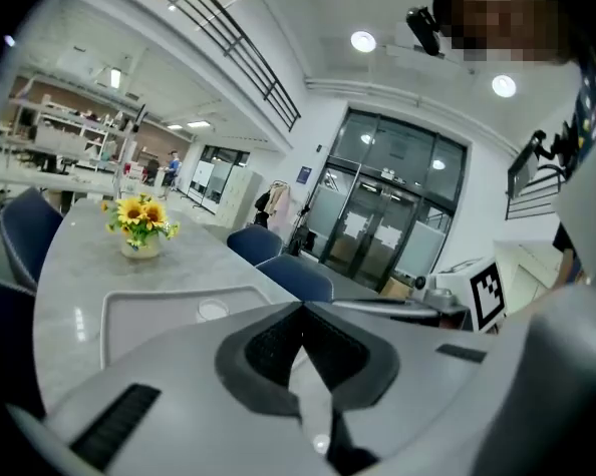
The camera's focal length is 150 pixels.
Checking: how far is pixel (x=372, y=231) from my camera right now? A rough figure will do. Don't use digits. Three hundred forty-six centimetres
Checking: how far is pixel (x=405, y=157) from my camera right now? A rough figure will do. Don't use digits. Three hundred eleven centimetres
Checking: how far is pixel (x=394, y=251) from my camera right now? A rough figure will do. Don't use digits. Three hundred twenty-six centimetres
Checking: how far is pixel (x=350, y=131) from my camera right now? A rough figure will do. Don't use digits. Three hundred sixty-one centimetres
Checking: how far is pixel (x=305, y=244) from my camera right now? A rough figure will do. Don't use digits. Four hundred nine centimetres
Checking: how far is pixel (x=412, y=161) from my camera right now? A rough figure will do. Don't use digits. Three hundred four centimetres
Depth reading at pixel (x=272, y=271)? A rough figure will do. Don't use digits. Sixty-nine centimetres
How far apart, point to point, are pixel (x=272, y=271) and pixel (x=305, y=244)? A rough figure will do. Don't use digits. Three hundred forty-one centimetres
